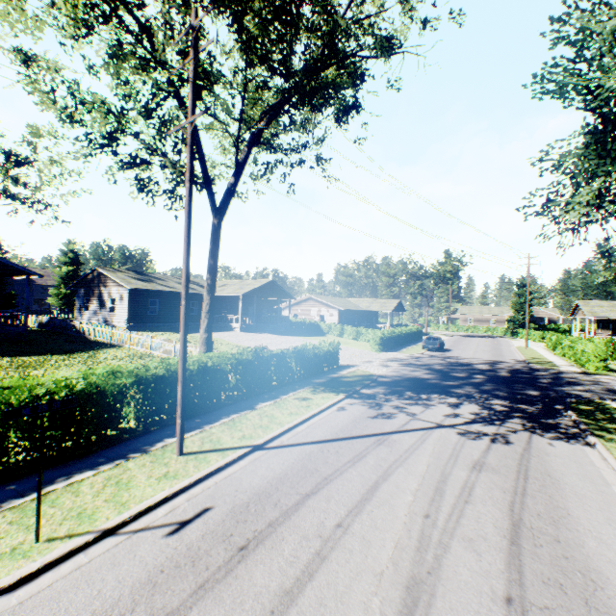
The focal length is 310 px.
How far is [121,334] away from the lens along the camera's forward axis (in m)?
22.4

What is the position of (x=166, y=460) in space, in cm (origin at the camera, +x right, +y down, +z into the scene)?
(-361, 391, 789)

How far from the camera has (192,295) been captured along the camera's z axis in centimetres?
3538

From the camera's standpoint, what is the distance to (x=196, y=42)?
27.1 ft

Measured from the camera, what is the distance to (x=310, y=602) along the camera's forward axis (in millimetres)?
4285

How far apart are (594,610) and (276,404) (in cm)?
1003

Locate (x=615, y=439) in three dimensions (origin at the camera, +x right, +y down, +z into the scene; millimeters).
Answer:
(10250, 4379, 10266)

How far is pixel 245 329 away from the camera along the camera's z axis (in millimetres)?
38219

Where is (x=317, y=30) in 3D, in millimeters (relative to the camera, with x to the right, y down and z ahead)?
(358, -10882, 12070)

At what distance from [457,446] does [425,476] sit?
2531 millimetres

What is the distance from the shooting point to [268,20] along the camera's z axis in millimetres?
10281

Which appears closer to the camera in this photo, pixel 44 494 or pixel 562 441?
pixel 44 494

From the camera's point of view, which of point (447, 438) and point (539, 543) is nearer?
point (539, 543)

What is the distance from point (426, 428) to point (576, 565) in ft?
19.2

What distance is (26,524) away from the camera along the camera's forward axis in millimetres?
5473

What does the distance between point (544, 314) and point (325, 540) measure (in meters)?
81.8

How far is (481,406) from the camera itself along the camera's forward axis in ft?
45.4

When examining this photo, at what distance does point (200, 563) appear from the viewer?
4883 mm

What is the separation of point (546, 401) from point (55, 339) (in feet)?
99.6

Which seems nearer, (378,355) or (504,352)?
(378,355)

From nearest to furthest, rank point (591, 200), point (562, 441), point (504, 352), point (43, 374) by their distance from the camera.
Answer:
point (591, 200)
point (562, 441)
point (43, 374)
point (504, 352)

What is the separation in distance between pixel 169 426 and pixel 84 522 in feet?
15.0

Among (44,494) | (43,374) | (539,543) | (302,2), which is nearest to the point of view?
(539,543)
